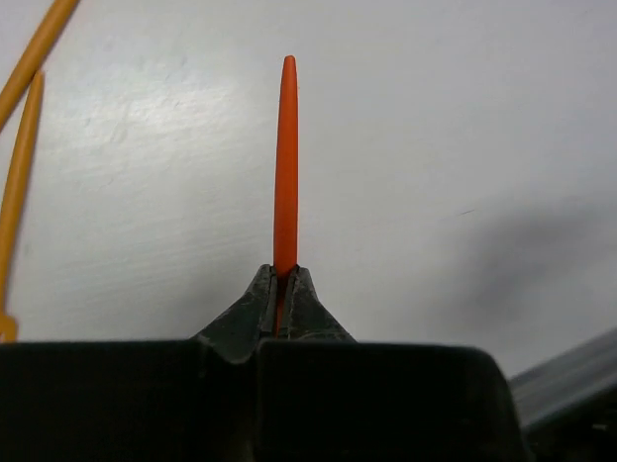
If you stretched a string from the spot at pixel (46, 219) straight to the spot at pixel (454, 30), how long would it be? I need it in m. Reply in plain English.
The spot at pixel (46, 219) and the spot at pixel (454, 30) sit about 0.309 m from each other.
If you stretched a string from the spot at pixel (536, 307) straight to the spot at pixel (330, 289), how long would it be? I need it in m. Reply in plain English.
The spot at pixel (536, 307) and the spot at pixel (330, 289) sit about 0.206 m from each other.
If you stretched a string from the spot at pixel (275, 43) straight to the spot at pixel (571, 107), how long would it be? I need it in m. Reply in plain English.
The spot at pixel (275, 43) and the spot at pixel (571, 107) sit about 0.275 m from each other.
